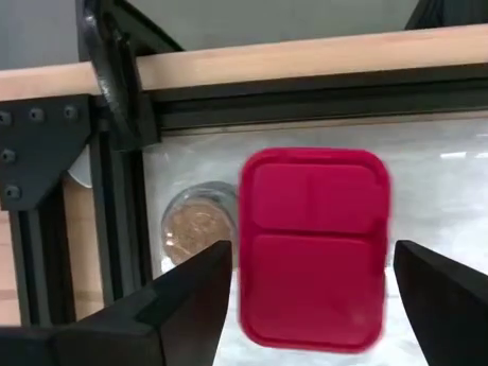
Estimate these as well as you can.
Work out whether the round tan-lidded jar @ (x=198, y=222) or the red-topped blocky spice jar @ (x=314, y=249) is the more distant one. -> The more distant is the round tan-lidded jar.
How wide do my fingers need to spread to hold the red-topped blocky spice jar @ (x=314, y=249)? -> Best guess: 0.047 metres.
